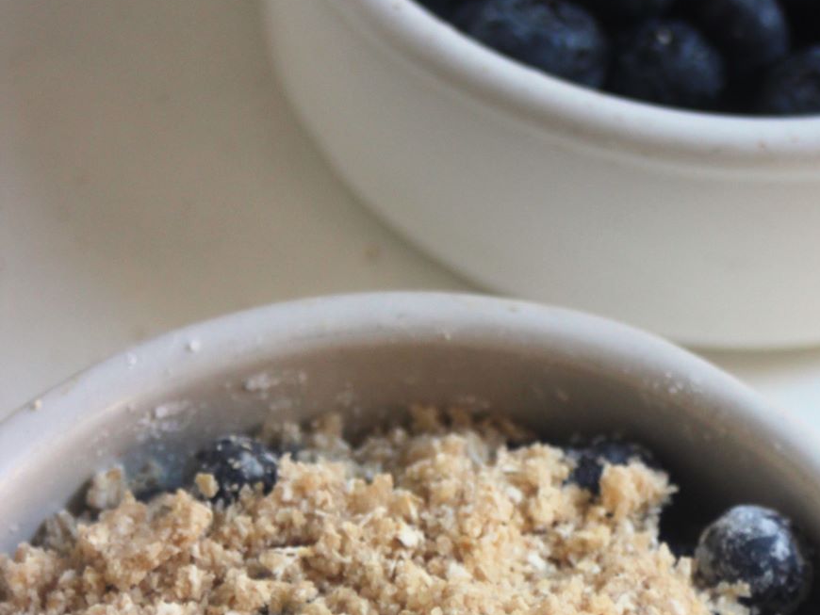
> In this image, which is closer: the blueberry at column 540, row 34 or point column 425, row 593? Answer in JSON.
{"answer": "point column 425, row 593"}
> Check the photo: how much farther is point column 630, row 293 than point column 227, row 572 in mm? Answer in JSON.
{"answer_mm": 41}
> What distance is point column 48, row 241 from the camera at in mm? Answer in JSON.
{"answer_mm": 289}
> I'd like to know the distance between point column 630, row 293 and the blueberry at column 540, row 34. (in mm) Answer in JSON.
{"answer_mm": 29}
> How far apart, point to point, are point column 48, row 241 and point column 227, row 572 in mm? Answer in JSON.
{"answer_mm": 71}
